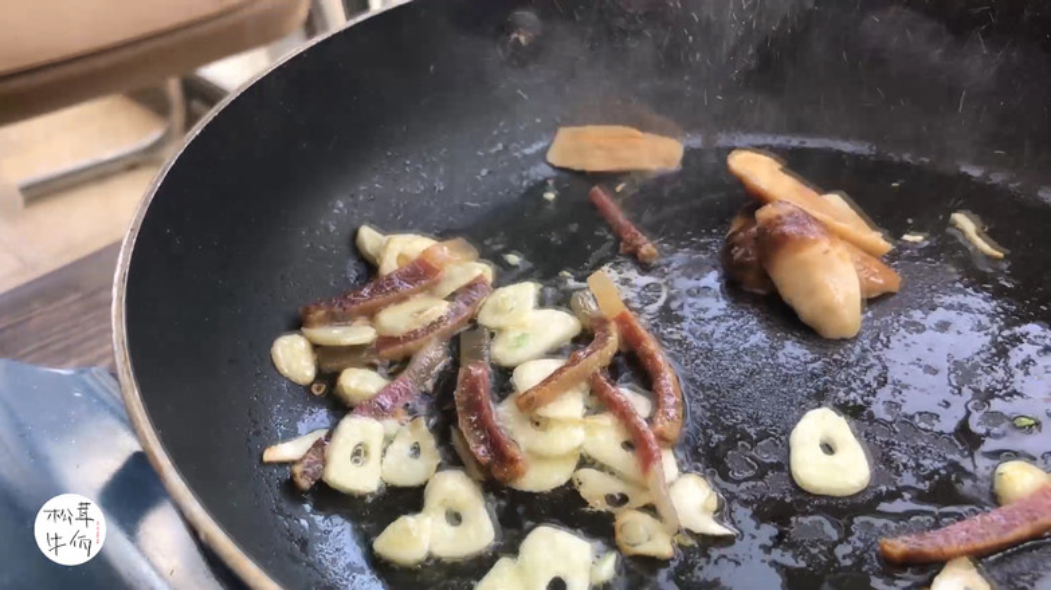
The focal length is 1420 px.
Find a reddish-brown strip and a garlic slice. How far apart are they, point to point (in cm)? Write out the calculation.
Reddish-brown strip: pixel (388, 286), depth ≈ 33.3 cm
Garlic slice: pixel (457, 515), depth ≈ 29.1 cm
Offset across the image ≈ 5.1 cm
Depth offset = 33.3 − 29.1 = 4.2 cm
Distance = √(offset across the image² + depth offset²) = √(5.1² + 4.2²) = 6.6 cm
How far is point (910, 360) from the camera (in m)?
0.321
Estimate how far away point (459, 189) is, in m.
0.377
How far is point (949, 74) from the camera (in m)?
0.381
